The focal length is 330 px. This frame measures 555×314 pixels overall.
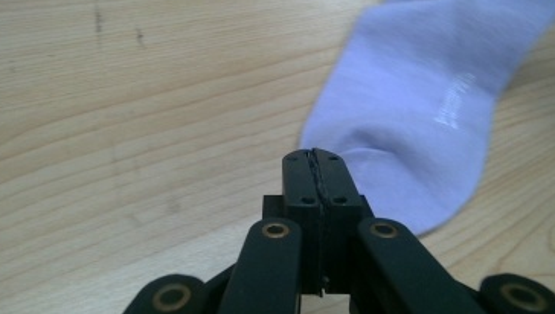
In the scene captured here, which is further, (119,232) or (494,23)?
(494,23)

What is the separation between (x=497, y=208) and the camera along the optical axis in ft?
0.47

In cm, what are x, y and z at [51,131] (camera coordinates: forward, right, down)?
(14.4, -10.0, -1.1)

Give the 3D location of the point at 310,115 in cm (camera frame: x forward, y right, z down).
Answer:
(15.8, 1.6, -2.0)

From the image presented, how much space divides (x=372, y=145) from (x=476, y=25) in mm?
93

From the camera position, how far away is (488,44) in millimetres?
172

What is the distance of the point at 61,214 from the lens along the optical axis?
12.8cm

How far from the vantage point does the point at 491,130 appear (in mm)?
162

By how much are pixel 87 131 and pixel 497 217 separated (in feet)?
0.60

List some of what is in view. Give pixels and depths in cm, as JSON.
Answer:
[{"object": "fabric", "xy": [418, 119], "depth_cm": 15.6}]

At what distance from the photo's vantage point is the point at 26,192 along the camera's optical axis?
0.430 ft

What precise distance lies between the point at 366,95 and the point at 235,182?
78mm

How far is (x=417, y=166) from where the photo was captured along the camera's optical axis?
0.14m

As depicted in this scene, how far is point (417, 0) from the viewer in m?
0.18

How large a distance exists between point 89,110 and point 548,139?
220 millimetres

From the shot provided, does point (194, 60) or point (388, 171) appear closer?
point (388, 171)

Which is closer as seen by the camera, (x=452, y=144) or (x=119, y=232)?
(x=119, y=232)

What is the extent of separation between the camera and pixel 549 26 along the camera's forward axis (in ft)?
0.66
